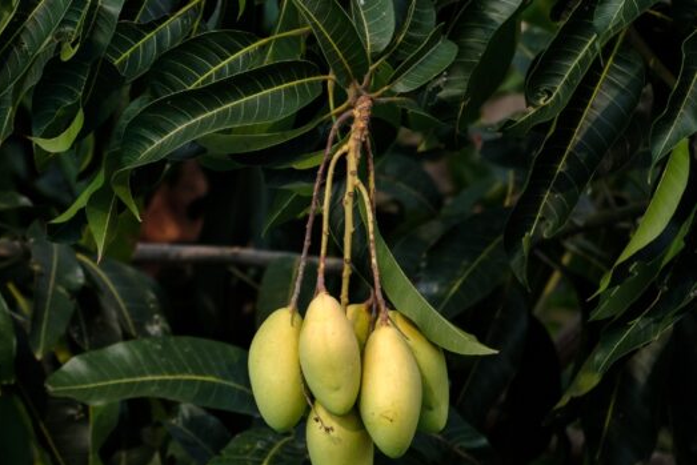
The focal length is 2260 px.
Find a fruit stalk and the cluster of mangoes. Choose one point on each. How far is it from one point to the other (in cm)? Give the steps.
Fruit stalk: pixel (312, 211), depth ≈ 160.8 cm
Cluster of mangoes: pixel (347, 388), depth ≈ 155.7 cm
Offset across the image ≈ 12.6 cm
Depth offset = 160.8 - 155.7 = 5.1 cm
Straight-line distance = sqrt(offset across the image^2 + depth offset^2) = sqrt(12.6^2 + 5.1^2) = 13.6 cm
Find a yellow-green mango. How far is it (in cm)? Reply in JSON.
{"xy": [389, 391], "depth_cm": 154.7}
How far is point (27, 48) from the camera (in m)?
1.754
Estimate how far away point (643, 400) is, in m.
2.206
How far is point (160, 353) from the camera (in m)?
2.246
